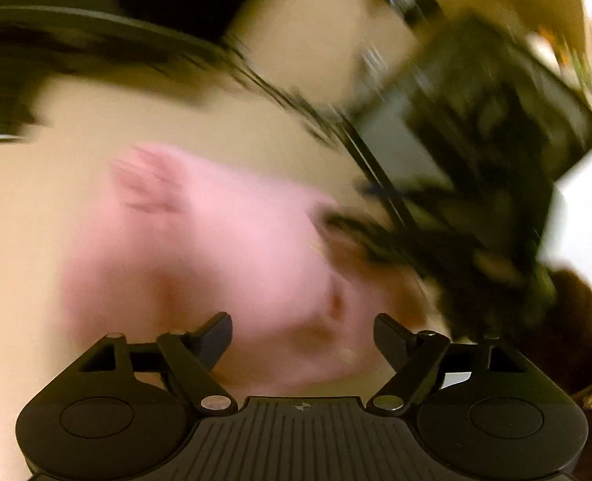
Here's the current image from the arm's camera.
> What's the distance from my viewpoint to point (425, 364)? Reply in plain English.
Point (425, 364) sits about 3.0 inches away.
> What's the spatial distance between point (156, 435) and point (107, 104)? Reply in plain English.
Just about 13.5 inches.
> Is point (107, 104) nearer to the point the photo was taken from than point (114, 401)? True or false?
False
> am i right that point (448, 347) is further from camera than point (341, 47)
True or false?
False
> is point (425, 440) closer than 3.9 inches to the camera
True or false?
True
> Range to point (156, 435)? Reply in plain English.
Somewhere near 1.9 inches.
